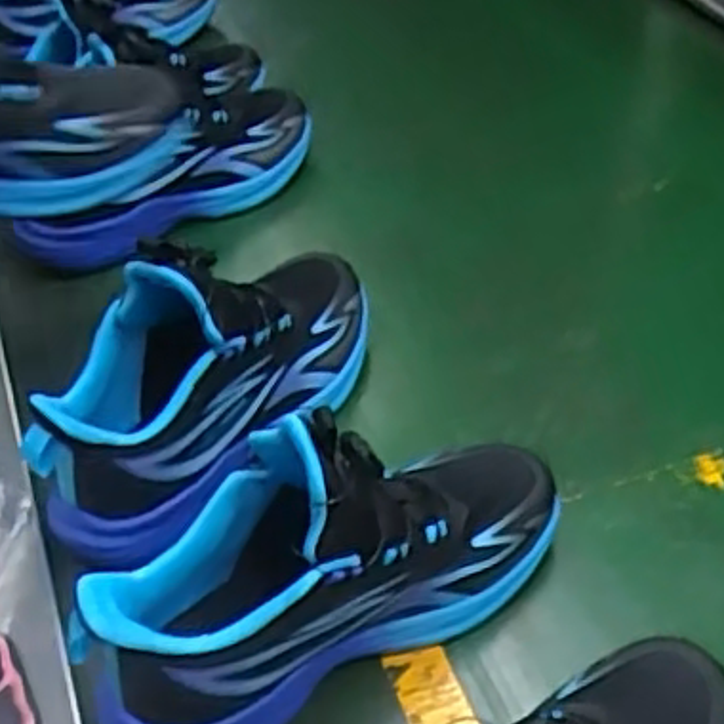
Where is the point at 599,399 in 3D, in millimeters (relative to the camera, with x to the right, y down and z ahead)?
(166, 26, 746)

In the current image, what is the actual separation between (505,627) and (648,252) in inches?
13.96

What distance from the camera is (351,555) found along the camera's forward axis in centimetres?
50.9

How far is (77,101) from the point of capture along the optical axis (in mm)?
637

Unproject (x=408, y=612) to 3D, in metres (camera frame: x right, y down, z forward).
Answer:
(0.025, 0.134, 0.575)

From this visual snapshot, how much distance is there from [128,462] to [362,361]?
216 mm

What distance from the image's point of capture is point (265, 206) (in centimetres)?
91.8

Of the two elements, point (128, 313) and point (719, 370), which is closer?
point (128, 313)

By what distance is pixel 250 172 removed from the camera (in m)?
0.905

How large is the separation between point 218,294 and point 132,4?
1.901ft

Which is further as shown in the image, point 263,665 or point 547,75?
point 547,75

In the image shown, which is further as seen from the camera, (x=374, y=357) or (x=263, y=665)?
(x=374, y=357)

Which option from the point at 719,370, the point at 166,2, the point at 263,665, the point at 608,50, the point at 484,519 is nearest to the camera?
the point at 263,665

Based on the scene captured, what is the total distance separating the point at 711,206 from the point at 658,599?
1.342ft

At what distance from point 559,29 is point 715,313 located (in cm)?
74.4

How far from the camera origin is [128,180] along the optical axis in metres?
0.663

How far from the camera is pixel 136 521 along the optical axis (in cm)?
62.9

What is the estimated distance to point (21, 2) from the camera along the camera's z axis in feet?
3.418

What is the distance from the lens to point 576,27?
1.404 metres

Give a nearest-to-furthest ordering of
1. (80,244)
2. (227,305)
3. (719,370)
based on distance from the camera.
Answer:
(227,305) → (719,370) → (80,244)

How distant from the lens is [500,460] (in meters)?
0.641

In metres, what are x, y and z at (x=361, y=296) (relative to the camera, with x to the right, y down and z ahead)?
(-0.001, -0.047, 0.758)

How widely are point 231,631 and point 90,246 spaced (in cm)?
44.6
